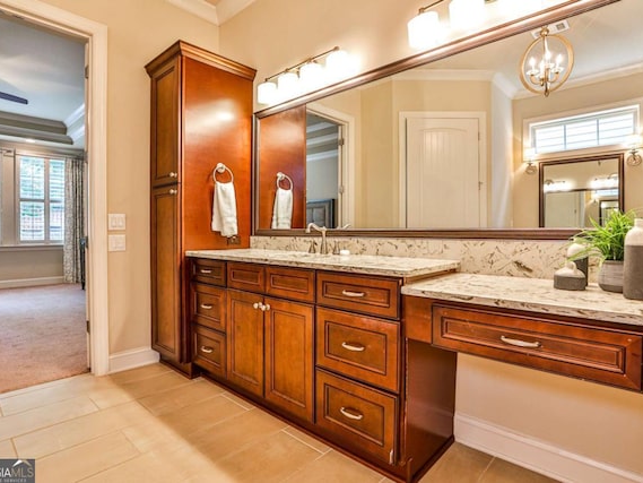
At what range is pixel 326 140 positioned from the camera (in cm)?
244

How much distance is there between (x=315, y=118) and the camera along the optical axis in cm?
249

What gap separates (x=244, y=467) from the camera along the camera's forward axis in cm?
156

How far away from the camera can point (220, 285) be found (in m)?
2.26

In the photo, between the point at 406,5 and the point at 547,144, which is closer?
the point at 547,144

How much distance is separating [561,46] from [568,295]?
105 cm

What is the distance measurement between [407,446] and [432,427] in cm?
22

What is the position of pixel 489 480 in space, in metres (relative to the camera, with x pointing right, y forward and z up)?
(0.69, 1.49, -0.98)

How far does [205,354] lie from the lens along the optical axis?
2397mm

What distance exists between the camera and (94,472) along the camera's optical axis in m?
1.52

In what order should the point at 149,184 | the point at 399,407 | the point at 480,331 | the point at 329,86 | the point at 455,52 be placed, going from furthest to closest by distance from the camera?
the point at 149,184 > the point at 329,86 > the point at 455,52 > the point at 399,407 > the point at 480,331

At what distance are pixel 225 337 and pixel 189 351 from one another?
0.47 metres

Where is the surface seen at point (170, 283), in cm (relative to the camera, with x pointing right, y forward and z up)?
(-107, 259, -30)

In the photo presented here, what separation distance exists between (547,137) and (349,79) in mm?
1175

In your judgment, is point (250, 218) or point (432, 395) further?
point (250, 218)

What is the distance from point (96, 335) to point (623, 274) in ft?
9.65

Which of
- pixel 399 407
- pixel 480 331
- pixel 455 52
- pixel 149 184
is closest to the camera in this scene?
pixel 480 331

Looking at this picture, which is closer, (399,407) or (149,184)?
(399,407)

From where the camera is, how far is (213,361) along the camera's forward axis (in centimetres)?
233

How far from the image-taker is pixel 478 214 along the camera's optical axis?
1.74 meters

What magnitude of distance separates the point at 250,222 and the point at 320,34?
4.68 feet

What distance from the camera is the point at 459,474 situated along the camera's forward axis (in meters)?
1.53

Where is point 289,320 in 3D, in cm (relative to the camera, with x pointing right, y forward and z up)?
(-16, 181, -39)
